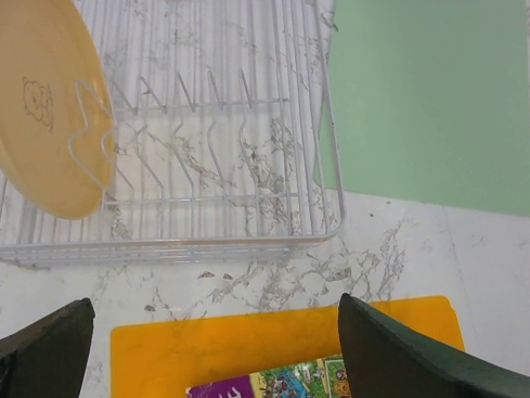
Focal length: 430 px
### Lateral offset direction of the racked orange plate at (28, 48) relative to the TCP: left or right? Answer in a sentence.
In this image, the racked orange plate at (28, 48) sits on the gripper's left.

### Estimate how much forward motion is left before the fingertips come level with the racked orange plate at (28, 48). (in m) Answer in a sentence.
For the fingertips to be even with the racked orange plate at (28, 48), the arm must advance 0.270 meters.

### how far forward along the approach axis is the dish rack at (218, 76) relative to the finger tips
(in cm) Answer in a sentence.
The remaining forward travel before the fingers are even with the dish rack at (218, 76) is 38.6 centimeters.

